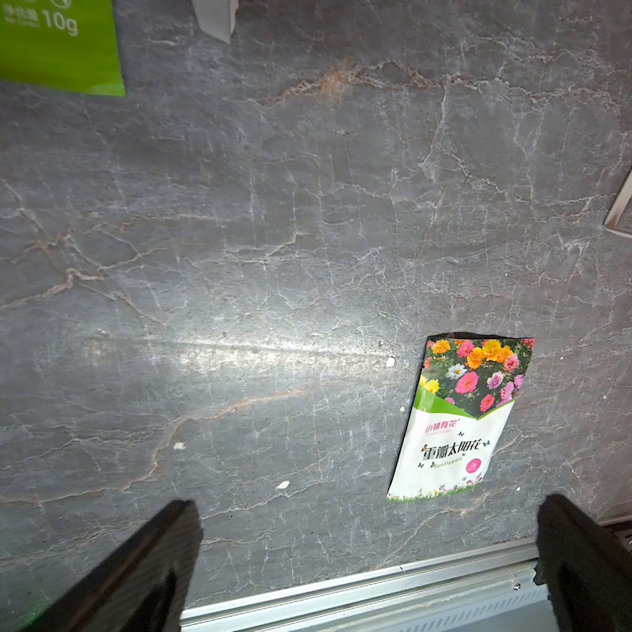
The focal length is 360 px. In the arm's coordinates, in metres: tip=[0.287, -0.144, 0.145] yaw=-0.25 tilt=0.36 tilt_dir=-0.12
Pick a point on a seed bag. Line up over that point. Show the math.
Seed bag: pixel (474, 367)
Going straight down, the gripper lands at: (287, 311)
Offset right in the image ≈ 0.135 m
Offset up in the image ≈ -0.063 m
Image right, in the arm's axes = (cos(yaw), sin(yaw)) = (cos(-0.25), sin(-0.25)) = (0.969, -0.247)
Image up, in the arm's axes = (-sin(yaw), cos(yaw)) = (0.247, 0.969)
Move = offset right × image right + offset up × image up = 0.135 × (0.969, -0.247) + (-0.063) × (0.247, 0.969) = (0.115, -0.094) m
Goal = tip + move = (0.287, -0.144) + (0.115, -0.094) = (0.402, -0.238) m
Length of the move = √(0.115² + (-0.094)²) = 0.149 m
Lined up to begin with (within 0.02 m)? 0.149 ≥ 0.02, so no
